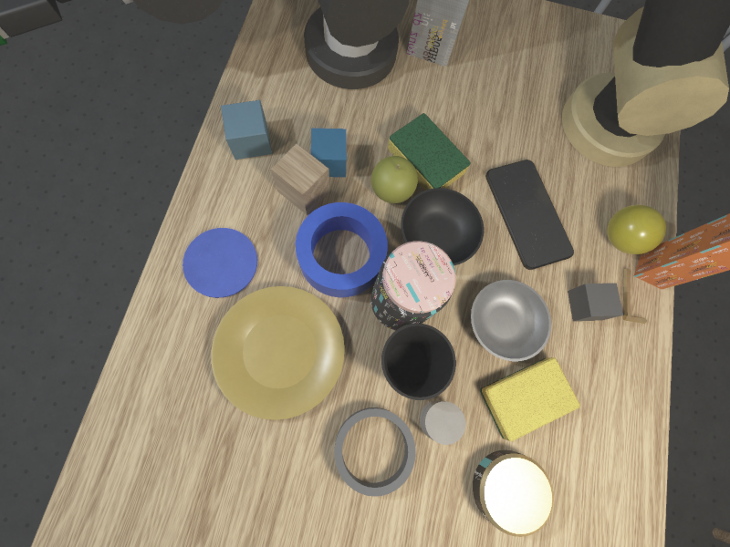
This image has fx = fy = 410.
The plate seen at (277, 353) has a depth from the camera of 0.513m.
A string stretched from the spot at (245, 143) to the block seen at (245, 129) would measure 0.019m.
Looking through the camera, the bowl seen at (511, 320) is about 0.542m away.
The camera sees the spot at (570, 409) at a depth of 0.496m.
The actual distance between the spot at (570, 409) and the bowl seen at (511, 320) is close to 0.125m.
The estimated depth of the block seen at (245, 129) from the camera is 0.537m.
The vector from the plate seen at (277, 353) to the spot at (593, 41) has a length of 0.704m.
